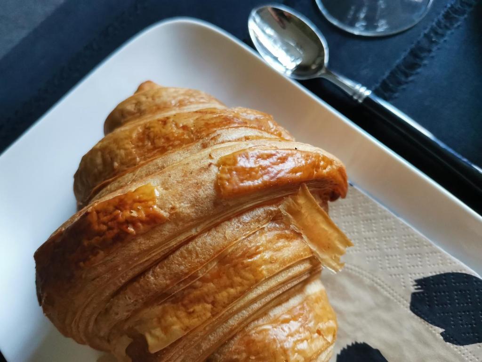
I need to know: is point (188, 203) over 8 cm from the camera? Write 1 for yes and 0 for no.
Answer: 1
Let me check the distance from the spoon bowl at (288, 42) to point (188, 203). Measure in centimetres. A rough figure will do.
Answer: Straight line: 11 cm.
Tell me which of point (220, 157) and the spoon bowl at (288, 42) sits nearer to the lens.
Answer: Point (220, 157) is the nearer one.
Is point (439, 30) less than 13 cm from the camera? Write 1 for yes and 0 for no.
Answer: 0
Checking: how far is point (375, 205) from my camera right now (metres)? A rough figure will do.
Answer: About 0.23 m from the camera.
